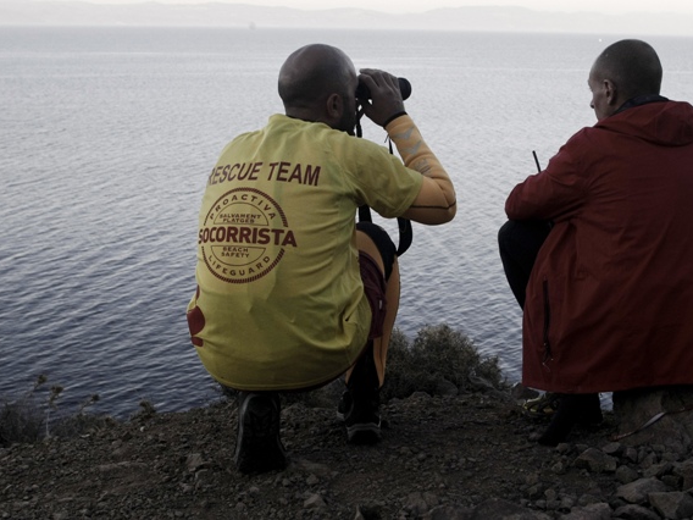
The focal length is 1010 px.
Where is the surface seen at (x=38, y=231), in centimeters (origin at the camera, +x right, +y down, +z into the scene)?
(-901, -84, 2964)

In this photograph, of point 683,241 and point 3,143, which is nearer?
point 683,241

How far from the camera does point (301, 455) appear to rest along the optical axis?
493 centimetres

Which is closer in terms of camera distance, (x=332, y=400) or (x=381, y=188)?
(x=381, y=188)

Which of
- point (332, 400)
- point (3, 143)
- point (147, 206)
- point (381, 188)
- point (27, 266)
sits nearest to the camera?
point (381, 188)

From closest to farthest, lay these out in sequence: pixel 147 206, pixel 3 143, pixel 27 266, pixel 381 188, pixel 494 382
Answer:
pixel 381 188
pixel 494 382
pixel 27 266
pixel 147 206
pixel 3 143

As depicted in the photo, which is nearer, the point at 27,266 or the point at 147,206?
the point at 27,266

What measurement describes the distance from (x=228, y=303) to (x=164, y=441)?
1.55 metres

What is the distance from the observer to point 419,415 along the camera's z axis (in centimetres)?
566

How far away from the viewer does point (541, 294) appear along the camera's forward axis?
4866mm

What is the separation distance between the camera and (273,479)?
4577 millimetres

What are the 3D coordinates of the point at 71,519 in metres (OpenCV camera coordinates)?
(-1.19, 1.12, 4.39)

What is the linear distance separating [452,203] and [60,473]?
2.40m

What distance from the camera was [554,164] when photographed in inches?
184

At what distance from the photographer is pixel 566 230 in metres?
4.82

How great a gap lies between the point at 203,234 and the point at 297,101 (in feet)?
2.41

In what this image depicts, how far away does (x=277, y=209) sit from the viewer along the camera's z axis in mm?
4225

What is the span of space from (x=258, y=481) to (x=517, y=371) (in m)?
14.5

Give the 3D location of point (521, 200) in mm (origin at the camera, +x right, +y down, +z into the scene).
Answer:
(837, -283, 4798)

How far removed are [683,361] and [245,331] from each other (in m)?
2.04

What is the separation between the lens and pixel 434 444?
504 cm

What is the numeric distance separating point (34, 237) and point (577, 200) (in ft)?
85.7

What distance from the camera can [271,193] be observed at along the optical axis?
13.9ft
